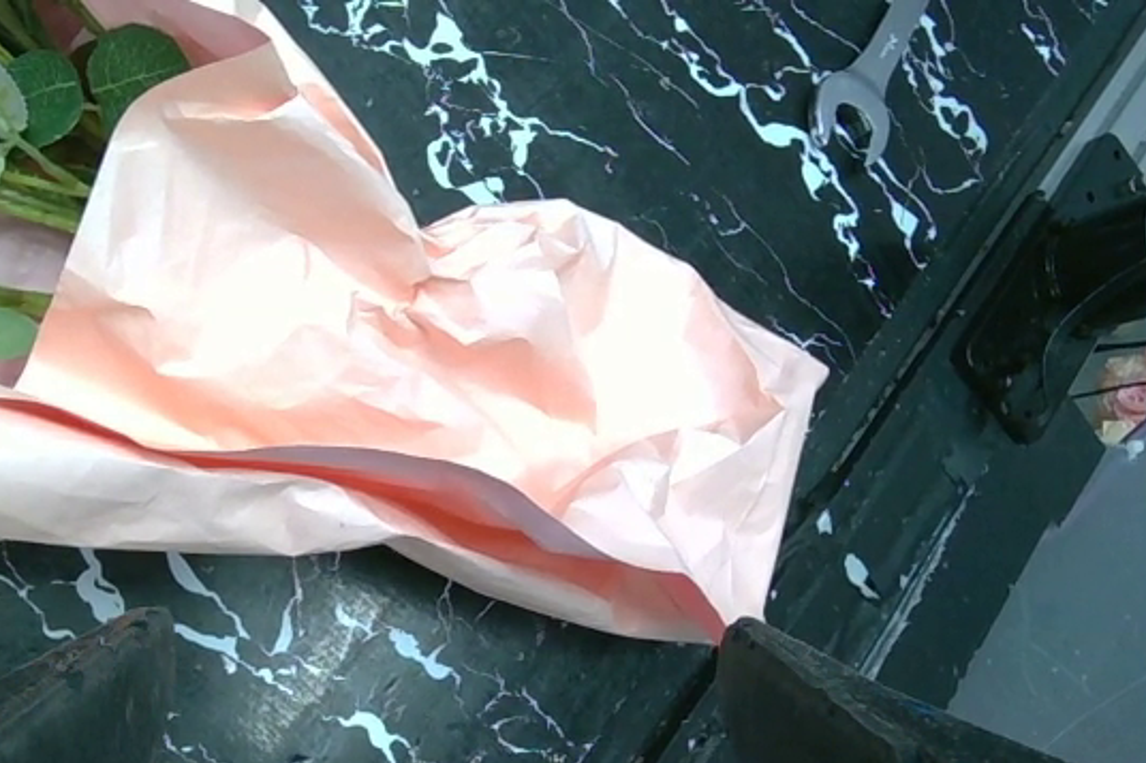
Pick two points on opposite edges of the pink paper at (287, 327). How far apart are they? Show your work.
Real size ≈ 12.5 cm
Edges: (255, 551), (323, 79)
Size in pixels = √((323 - 255)² + (551 - 79)²) = 477 px
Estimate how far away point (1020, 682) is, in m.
0.482
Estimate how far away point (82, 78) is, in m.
0.280
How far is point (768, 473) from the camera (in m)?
0.334
